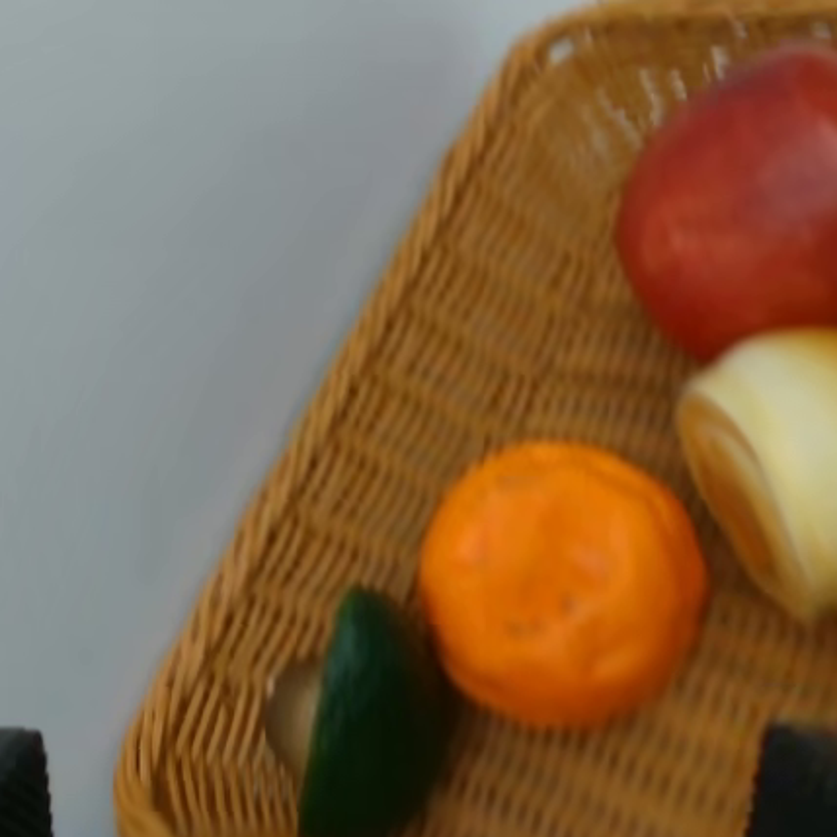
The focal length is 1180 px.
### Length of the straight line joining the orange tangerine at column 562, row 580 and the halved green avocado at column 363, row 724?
5.8 cm

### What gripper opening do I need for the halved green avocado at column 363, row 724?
4.8 cm

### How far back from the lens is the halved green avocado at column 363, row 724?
27.9 cm

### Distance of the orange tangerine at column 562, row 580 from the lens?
28.4 cm

